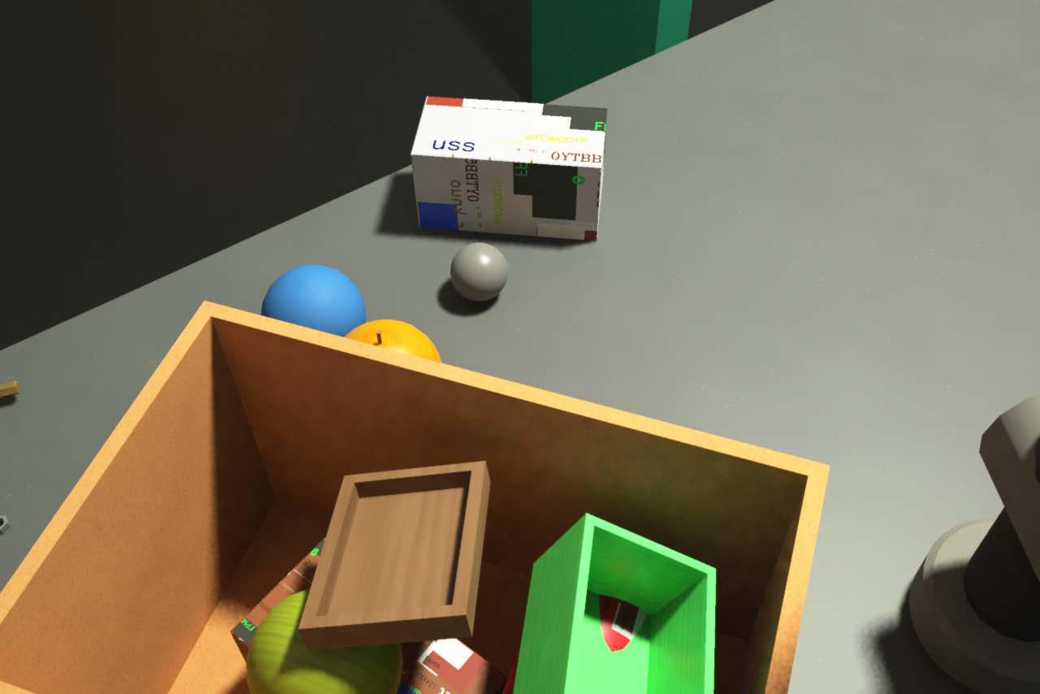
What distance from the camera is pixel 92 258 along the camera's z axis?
188.7 cm

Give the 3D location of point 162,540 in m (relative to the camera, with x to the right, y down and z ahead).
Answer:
(-0.173, 0.094, 0.522)

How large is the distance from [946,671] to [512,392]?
0.945ft

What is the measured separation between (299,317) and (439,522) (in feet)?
0.743

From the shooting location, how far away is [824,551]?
62.0 centimetres

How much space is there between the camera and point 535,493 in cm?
53.8

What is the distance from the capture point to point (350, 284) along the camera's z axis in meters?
0.683

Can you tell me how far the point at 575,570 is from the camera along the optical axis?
428 millimetres

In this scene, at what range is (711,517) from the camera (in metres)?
0.502

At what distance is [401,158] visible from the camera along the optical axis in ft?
6.712

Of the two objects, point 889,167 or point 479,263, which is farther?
point 889,167

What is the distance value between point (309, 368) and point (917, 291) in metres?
0.443

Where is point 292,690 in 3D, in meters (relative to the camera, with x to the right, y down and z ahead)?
(-0.093, 0.139, 0.437)

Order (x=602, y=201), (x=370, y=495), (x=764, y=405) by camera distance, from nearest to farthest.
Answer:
1. (x=370, y=495)
2. (x=764, y=405)
3. (x=602, y=201)

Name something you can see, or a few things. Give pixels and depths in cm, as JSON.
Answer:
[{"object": "ball", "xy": [478, 271], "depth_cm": 71.4}, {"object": "box", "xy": [509, 167], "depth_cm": 73.4}]

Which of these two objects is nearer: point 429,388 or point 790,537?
point 790,537

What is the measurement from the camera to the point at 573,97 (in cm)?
88.5

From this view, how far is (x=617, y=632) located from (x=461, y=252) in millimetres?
327
